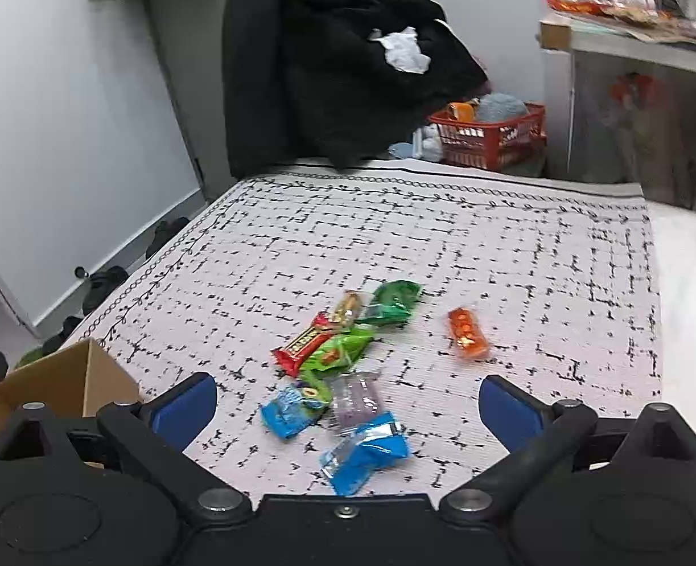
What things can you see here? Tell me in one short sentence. Small wrapped snacks on a patterned cloth, a cardboard box, a dark garment, a red basket and a black gripper with blue pads.
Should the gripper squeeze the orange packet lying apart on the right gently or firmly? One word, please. Gently
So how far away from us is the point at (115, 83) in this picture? around 122.4 centimetres
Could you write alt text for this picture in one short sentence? A robot gripper reaches over a patterned white cloth scattered with colourful wrapped snacks.
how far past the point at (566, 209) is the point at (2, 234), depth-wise around 53.8 centimetres
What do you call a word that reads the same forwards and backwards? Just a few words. It's called a palindrome
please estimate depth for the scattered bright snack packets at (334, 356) around 35.4 centimetres
